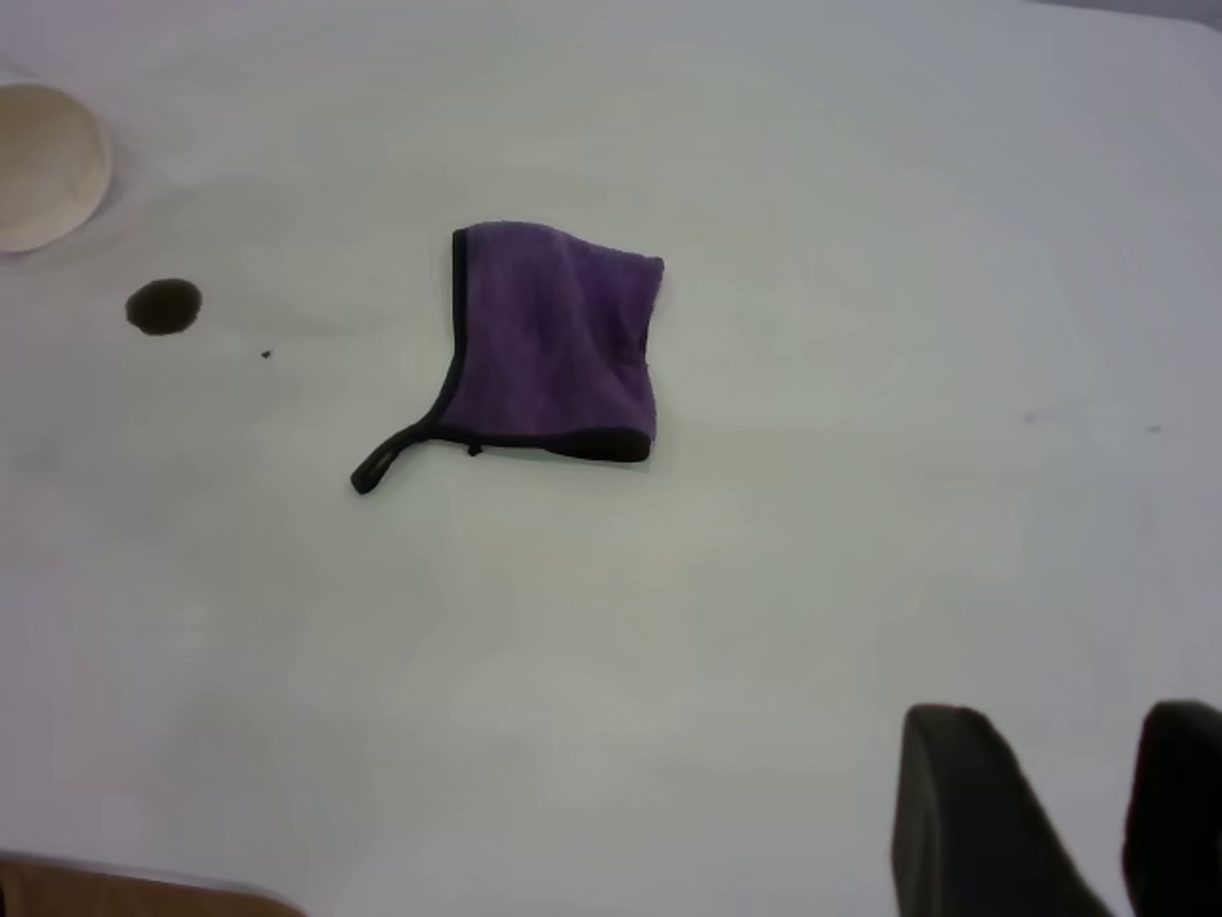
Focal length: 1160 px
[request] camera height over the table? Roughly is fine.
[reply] approximately 463 mm
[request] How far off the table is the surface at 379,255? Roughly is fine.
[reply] approximately 0 mm
